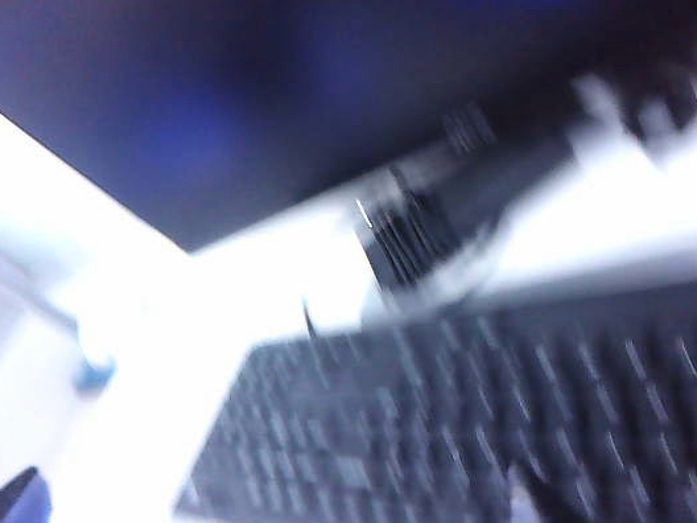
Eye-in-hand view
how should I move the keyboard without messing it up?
grip by the edges, avoid pressing keys
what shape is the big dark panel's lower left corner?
It's a fairly sharp, angular corner where two straight edges meet.
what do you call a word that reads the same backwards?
a palindrome
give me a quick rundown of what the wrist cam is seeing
Blurry, tilted view of a desk-like setup with a black keyboard at lower right and a large dark panel, probably a monitor, across the top. Some dark objects sit between them on a bright, washed-out white surface. There's also a small blue patch off to the left, too blurry to identify.
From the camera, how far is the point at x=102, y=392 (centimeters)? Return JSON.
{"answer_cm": 81.3}
